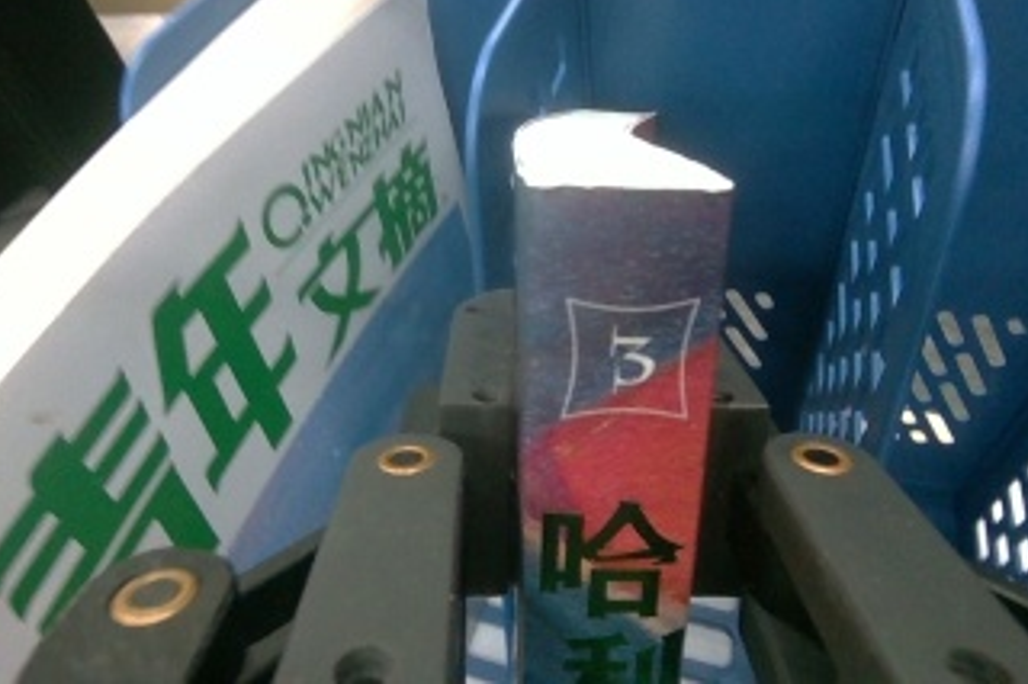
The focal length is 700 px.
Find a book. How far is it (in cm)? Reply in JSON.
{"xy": [615, 499], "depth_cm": 6.8}
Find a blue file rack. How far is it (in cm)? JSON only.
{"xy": [917, 65], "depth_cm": 14.8}
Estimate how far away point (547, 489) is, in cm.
6.8
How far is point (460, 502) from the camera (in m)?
0.07
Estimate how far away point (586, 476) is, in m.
0.07
